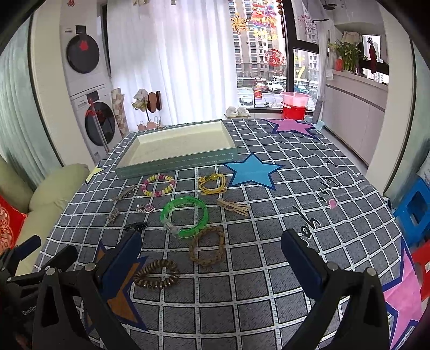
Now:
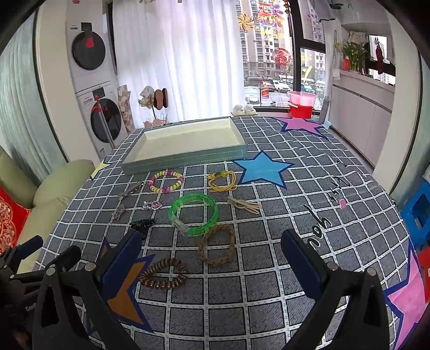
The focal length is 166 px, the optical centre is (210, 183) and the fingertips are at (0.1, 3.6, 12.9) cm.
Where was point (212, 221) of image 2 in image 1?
[202, 223]
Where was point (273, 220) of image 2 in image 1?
[262, 221]
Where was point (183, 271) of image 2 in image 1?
[174, 271]
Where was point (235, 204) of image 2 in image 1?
[225, 206]
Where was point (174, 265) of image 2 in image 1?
[166, 265]
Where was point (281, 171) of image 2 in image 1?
[271, 173]
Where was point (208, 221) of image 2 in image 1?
[199, 223]
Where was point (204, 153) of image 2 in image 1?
[195, 157]
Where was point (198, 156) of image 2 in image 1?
[189, 159]
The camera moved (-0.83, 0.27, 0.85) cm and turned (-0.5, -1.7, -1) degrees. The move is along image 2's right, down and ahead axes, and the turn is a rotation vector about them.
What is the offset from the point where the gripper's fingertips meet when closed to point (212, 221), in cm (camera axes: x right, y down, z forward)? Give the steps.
Match in image 1: (202, 223)
Lens distortion: small
With the camera's turn undone = (202, 223) rotated by (0.5, 1.7, 1) degrees = (206, 221)
Parallax in x = 206 - 212 = -6 px, too small to triangulate
Depth ≈ 22.5 cm
Right of the camera = (x - centre x) × depth / focal length = (212 - 210) × 22.5 / 166 = 0.3 cm
Down from the camera = (y - centre y) × depth / focal length = (221 - 183) × 22.5 / 166 = 5.2 cm
Offset = (right, down, depth) - fingertips = (0.3, 5.2, 22.5) - (0.1, 3.6, 12.9) = (0.2, 1.6, 9.6) cm
Is that point where the fingertips would close? no
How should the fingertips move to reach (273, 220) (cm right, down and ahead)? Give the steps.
Match in image 1: (262, 221)
Lens distortion: small
With the camera's turn undone = (262, 221) rotated by (0.5, 1.7, 1) degrees = (267, 221)
Parallax in x = 267 - 273 = -6 px, too small to triangulate
Depth ≈ 22.3 cm
Right of the camera ≈ 9.2 cm
Down from the camera ≈ 5.3 cm
Offset = (right, down, depth) - fingertips = (9.2, 5.3, 22.3) - (0.1, 3.6, 12.9) = (9.1, 1.7, 9.4) cm
Is that point where the fingertips would close? no
